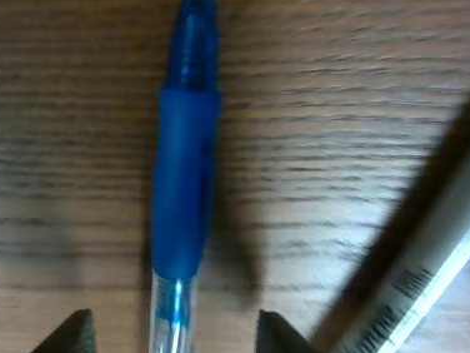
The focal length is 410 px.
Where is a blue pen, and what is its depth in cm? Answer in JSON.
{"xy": [181, 183], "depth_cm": 7.8}
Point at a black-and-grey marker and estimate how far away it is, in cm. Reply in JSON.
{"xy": [443, 252], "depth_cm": 8.1}
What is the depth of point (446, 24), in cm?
7.1
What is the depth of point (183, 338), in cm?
9.8
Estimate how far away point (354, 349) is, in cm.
9.6
